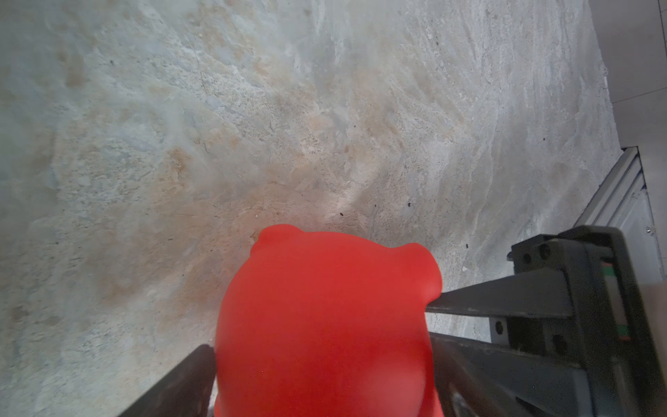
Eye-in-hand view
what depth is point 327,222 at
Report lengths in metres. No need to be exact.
Somewhere near 0.17 metres.
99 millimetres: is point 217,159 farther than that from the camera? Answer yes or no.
Yes.
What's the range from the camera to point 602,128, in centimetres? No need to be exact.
Maybe 35 centimetres.
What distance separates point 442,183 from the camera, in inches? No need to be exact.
I'd estimate 9 inches.
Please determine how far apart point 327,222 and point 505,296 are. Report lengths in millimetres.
roughly 110 millimetres
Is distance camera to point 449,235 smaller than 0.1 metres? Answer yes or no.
No.
